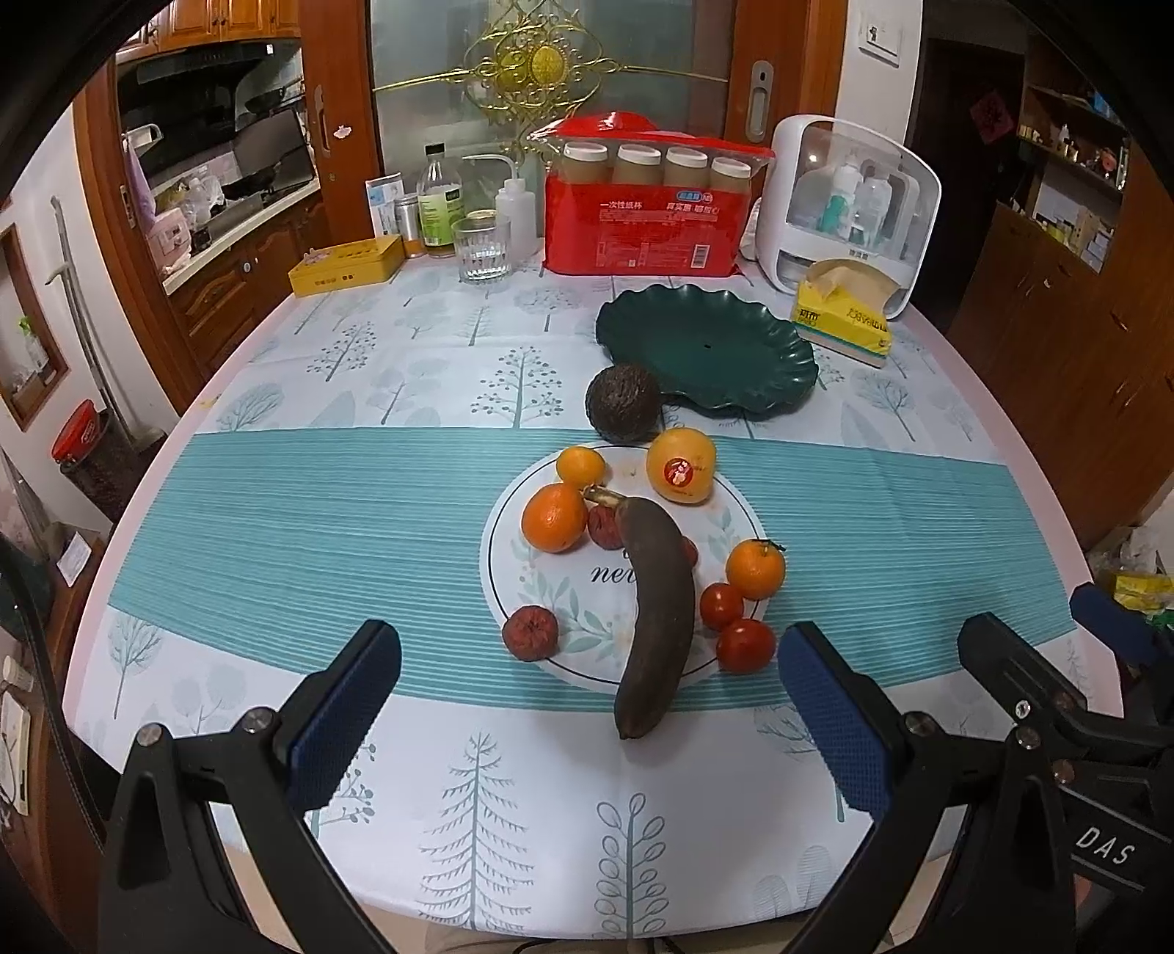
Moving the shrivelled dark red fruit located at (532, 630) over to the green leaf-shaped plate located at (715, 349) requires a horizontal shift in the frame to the right.
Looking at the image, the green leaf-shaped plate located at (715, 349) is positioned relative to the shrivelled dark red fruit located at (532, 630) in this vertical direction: up.
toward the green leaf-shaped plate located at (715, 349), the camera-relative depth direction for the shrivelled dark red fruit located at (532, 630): farther
